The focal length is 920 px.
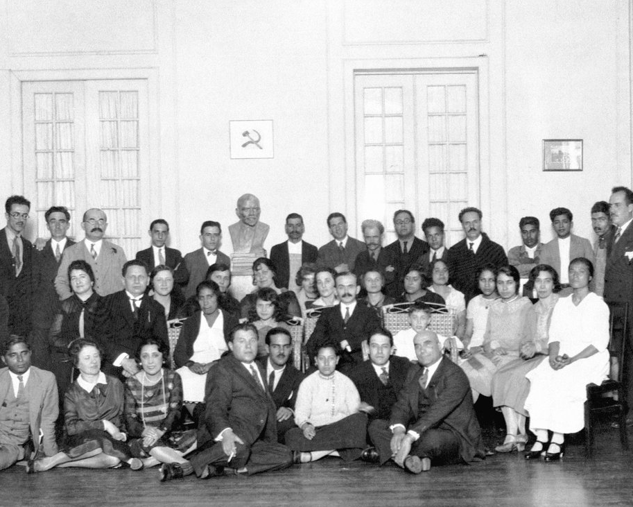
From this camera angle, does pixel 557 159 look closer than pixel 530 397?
No

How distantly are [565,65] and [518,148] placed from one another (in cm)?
80

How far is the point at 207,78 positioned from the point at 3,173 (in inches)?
74.6

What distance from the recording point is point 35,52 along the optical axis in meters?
7.91

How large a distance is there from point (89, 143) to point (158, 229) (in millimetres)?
1336

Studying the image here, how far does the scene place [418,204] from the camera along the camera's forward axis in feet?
26.0

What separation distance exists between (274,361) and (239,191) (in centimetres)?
263

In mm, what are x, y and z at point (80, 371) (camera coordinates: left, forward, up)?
(1382, 5431, -692)

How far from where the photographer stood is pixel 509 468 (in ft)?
15.8

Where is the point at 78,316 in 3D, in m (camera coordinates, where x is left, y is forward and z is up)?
(1.53, 5.97, -0.41)

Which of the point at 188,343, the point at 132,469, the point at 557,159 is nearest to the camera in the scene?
the point at 132,469

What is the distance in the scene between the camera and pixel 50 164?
7983 millimetres

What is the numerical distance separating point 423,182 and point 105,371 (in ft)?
11.0

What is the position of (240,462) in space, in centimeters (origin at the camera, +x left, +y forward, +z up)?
(40, 485, -110)

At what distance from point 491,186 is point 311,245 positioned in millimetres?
1650

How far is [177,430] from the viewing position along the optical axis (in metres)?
5.69

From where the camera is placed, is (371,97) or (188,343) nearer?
(188,343)

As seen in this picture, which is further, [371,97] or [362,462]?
[371,97]

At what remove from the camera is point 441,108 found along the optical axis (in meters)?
7.95

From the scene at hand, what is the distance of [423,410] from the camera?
16.8 ft

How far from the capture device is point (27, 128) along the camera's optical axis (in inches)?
314

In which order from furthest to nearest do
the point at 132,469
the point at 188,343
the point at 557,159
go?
the point at 557,159 > the point at 188,343 > the point at 132,469

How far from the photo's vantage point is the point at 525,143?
306 inches
